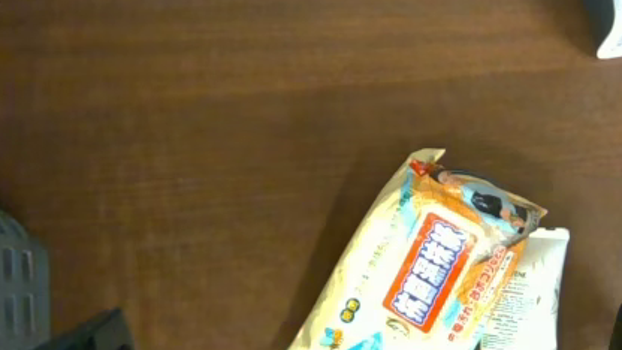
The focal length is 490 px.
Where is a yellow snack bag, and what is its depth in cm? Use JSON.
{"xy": [385, 341], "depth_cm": 36.9}
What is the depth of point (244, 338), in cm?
39.3
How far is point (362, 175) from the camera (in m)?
0.430
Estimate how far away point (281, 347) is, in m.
0.393
